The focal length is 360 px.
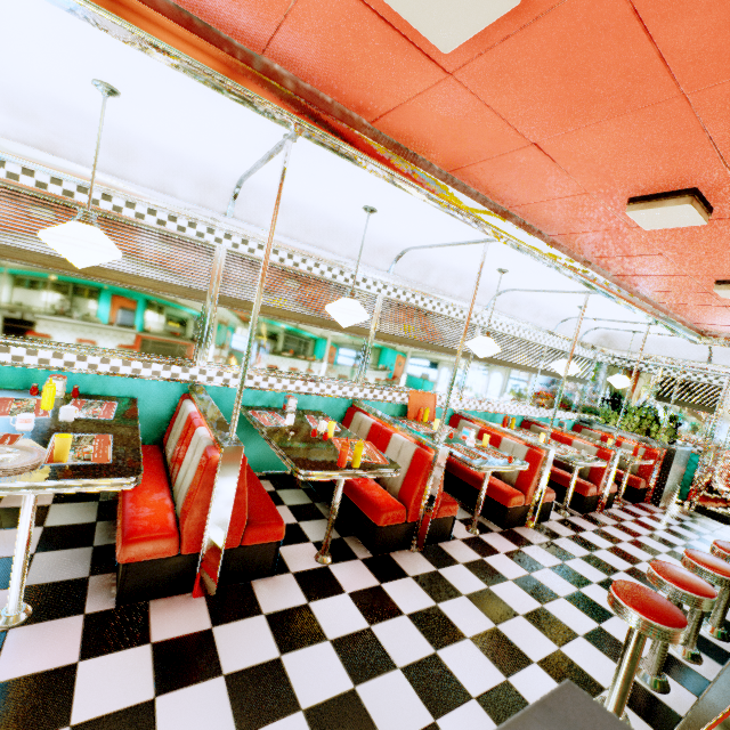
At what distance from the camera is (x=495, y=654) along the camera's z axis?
259 centimetres

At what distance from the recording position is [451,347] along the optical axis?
571cm

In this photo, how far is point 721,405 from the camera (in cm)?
702

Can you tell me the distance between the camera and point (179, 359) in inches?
145

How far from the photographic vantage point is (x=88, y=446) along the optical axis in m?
2.34

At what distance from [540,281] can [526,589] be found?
344 cm

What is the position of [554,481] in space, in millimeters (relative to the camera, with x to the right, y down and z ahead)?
(3140, 1933, 6035)

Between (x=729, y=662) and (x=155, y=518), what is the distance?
4.47 meters

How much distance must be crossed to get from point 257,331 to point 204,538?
2.22 metres

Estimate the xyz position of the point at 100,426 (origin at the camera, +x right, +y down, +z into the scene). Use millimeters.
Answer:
(-1944, 449, 2688)

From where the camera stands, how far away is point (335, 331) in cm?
449

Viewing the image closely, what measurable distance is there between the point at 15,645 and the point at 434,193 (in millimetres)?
3575

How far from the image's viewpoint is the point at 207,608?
2.42 metres

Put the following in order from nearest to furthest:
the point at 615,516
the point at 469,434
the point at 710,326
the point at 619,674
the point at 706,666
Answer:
the point at 619,674 < the point at 706,666 < the point at 469,434 < the point at 710,326 < the point at 615,516

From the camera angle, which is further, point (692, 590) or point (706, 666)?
point (706, 666)

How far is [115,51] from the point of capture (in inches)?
72.7

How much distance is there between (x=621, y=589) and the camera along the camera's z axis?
88.5 inches

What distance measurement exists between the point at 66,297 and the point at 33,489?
1963 mm

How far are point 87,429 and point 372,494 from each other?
2.43m

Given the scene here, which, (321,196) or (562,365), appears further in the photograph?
(562,365)

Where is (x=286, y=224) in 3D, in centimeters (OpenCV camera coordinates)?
(-82, -147, 382)

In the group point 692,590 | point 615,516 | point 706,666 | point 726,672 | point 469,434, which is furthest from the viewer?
point 615,516

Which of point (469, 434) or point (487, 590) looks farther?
point (469, 434)
